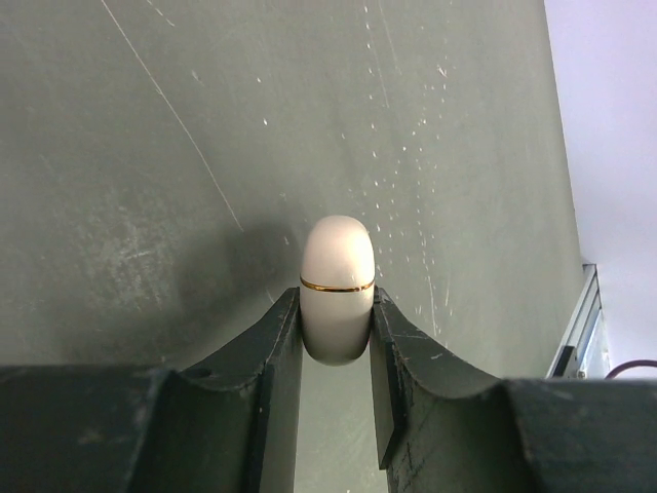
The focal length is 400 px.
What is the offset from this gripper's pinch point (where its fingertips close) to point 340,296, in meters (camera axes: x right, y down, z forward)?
(0.001, -0.005, -0.037)

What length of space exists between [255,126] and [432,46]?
17.2 cm

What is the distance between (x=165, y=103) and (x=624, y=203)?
0.635 m

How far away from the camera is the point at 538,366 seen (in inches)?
15.78

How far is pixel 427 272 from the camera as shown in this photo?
0.247 meters

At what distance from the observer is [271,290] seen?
15.8 centimetres

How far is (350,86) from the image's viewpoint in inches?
7.90

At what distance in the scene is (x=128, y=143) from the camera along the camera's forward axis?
4.74 inches

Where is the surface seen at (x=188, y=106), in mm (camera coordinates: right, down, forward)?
(-49, -48, 135)

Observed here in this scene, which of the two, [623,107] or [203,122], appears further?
[623,107]

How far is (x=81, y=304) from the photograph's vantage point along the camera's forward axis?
0.109 meters

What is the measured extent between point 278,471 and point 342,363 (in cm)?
4.4

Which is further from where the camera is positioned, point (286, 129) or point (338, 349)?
point (286, 129)

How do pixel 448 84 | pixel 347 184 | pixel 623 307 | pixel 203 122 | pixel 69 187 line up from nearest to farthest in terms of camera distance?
pixel 69 187, pixel 203 122, pixel 347 184, pixel 448 84, pixel 623 307

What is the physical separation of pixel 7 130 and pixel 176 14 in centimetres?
6.6

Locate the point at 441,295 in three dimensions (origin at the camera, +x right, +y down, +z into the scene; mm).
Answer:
(70, 31, 259)

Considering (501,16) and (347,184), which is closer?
(347,184)

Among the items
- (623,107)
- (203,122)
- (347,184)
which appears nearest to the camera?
(203,122)

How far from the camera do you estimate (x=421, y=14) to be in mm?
258

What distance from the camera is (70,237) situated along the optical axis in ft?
0.354

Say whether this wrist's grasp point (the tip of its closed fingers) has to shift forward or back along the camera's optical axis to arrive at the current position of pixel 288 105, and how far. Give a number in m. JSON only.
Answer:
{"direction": "forward", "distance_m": 0.020}

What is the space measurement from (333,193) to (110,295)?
104mm

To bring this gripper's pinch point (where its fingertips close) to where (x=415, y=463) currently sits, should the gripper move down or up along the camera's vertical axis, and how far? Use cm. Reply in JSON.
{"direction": "down", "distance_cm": 1.7}

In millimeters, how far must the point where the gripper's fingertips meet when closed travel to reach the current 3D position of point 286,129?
74

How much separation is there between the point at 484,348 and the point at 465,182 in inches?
4.99

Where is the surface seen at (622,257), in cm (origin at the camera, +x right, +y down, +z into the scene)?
(43.4, 1.5, 59.5)

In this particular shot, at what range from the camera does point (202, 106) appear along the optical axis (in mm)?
139
